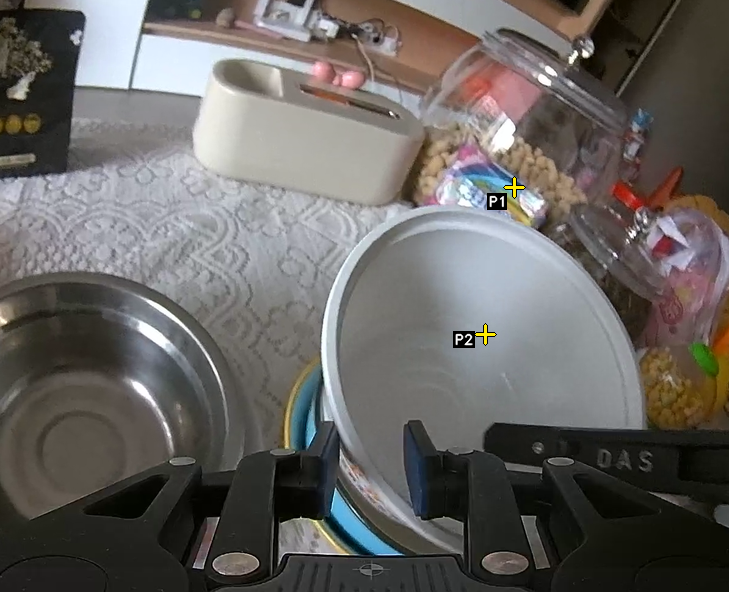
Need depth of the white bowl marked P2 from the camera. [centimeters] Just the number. 19.9
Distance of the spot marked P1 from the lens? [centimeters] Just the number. 43.0
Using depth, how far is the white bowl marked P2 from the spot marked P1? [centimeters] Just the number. 28.0
